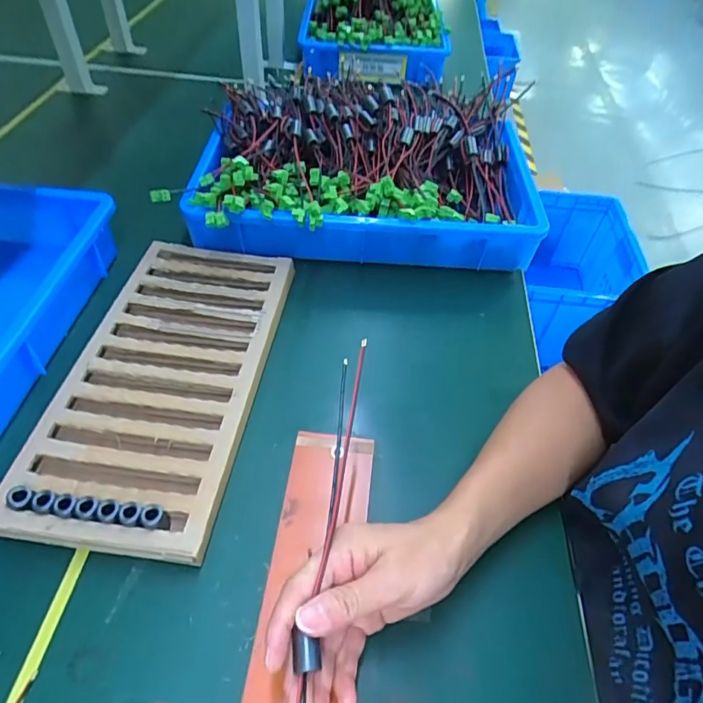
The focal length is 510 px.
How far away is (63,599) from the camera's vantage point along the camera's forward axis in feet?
1.250

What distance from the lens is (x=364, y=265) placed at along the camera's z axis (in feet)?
2.081

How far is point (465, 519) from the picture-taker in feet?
1.207

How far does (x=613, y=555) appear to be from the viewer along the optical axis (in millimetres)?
375

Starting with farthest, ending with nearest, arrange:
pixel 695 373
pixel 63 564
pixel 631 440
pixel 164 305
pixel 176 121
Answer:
1. pixel 176 121
2. pixel 164 305
3. pixel 63 564
4. pixel 631 440
5. pixel 695 373

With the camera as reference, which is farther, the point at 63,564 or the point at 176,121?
the point at 176,121

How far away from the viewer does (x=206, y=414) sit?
46.9cm

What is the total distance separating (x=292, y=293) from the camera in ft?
1.968

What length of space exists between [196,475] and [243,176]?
1.088ft

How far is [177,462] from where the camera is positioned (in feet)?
1.413

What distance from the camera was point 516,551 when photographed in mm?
399

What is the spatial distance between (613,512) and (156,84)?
0.842 metres

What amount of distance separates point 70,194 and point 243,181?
0.194m

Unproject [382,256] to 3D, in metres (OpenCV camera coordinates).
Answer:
(0.037, -0.115, 0.615)

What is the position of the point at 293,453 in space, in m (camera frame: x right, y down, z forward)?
(-0.053, 0.093, 0.463)

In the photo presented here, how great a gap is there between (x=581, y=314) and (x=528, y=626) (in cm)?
82.7

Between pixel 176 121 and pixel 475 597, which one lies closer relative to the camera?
pixel 475 597

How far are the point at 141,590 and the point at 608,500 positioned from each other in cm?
35.0

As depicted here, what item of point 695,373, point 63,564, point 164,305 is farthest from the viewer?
point 164,305

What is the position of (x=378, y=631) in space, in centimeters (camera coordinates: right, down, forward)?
(1.9, 20.0, 36.1)

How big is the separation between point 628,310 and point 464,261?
0.238 metres

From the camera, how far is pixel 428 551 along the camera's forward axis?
13.25 inches
